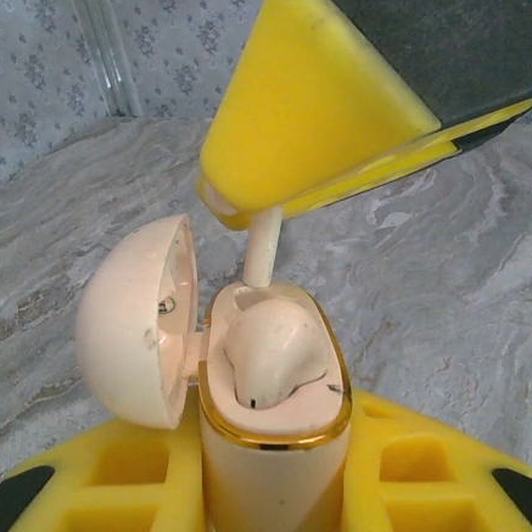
Wiping the photo from its right edge toward its left edge, which gets reached sooner, the lid or the pale beige earbud at [275, 340]? -> the pale beige earbud
Suppose a robot labels objects in order along a horizontal pass, and the pale beige earbud at [275, 340] gets an earlier label than the lid. Did it start at the right or left? -> right
